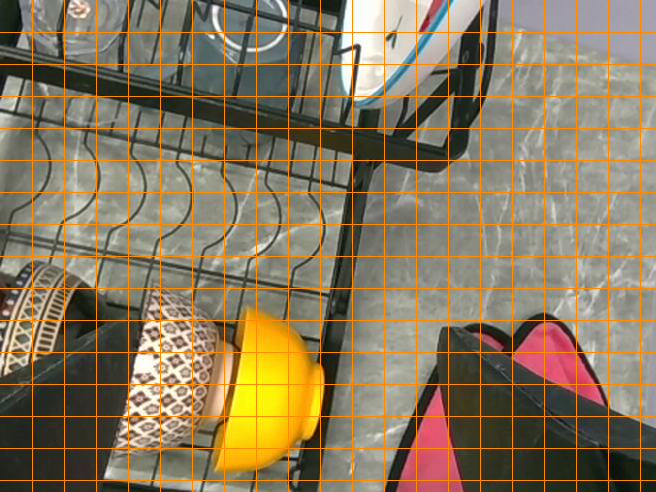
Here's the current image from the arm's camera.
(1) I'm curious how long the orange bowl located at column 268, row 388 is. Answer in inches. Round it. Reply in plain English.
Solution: I'd say 4 in.
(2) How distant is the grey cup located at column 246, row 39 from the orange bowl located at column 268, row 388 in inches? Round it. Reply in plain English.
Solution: Just about 8 in.
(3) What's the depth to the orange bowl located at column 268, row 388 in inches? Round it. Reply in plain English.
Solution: Roughly 14 in from the viewpoint.
